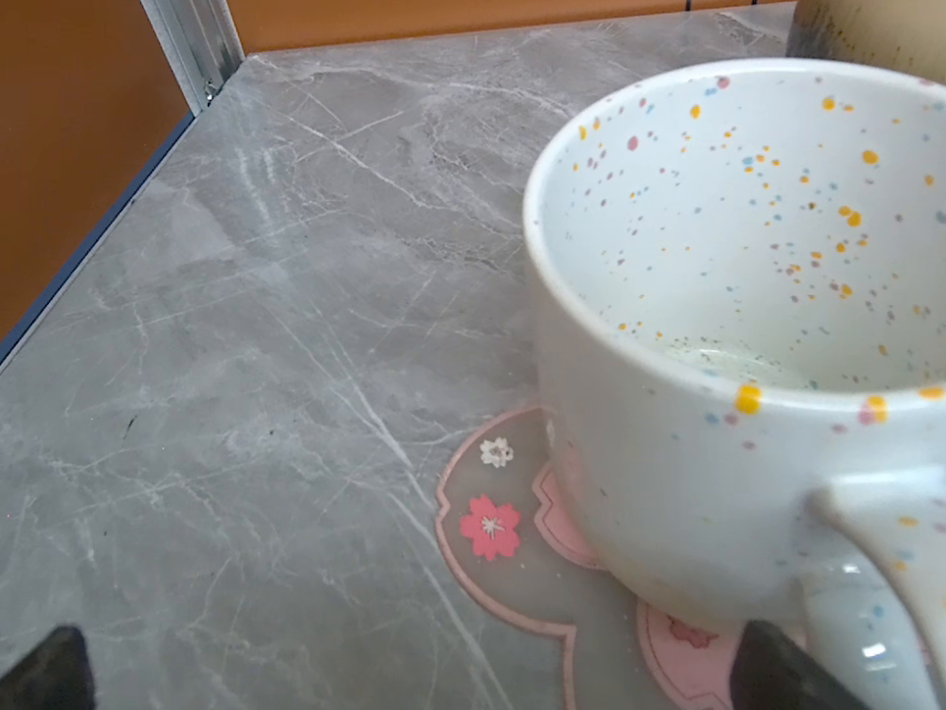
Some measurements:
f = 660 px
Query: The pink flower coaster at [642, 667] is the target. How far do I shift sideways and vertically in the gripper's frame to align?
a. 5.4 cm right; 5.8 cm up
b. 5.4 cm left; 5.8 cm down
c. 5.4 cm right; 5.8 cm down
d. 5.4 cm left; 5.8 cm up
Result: c
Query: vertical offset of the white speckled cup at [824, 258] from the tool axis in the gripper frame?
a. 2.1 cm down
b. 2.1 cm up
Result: b
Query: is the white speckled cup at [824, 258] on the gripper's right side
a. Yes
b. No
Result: a
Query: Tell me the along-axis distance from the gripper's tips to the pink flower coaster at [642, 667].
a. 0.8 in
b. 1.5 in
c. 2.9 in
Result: b
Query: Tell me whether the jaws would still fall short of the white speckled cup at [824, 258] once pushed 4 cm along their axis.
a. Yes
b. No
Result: a
